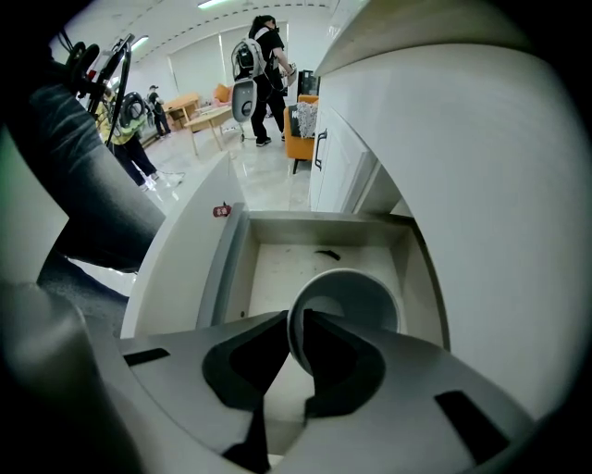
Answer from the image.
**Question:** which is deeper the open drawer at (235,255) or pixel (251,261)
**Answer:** My answer is pixel (251,261).

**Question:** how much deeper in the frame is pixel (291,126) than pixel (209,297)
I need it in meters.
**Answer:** 0.725 m farther.

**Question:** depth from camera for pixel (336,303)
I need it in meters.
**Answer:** Estimated at 0.120 m.

